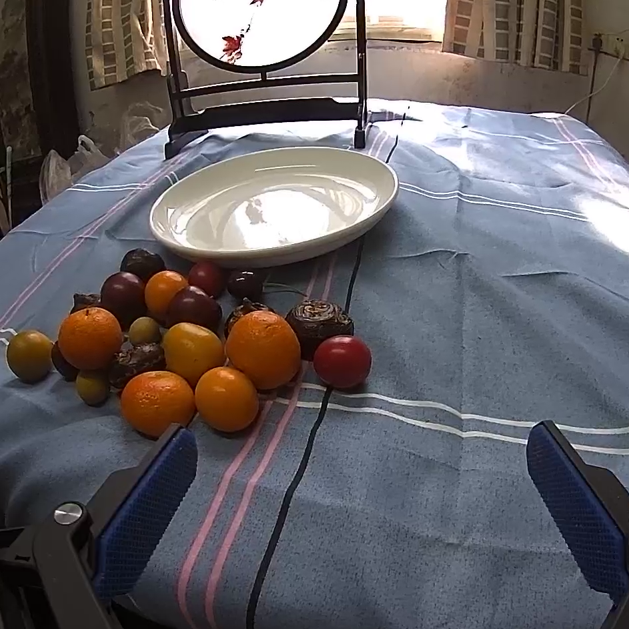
Prompt: Now determine: the white plate at pixel [274, 207] or the dark brown fruit at pixel [189, 306], which is farther from the camera? Tell me briefly.
Response: The white plate is further.

Prompt: Can I get the width of the red tomato at pixel [341, 361]? Give it in millimeters. Tell me briefly.
Response: Roughly 33 mm.

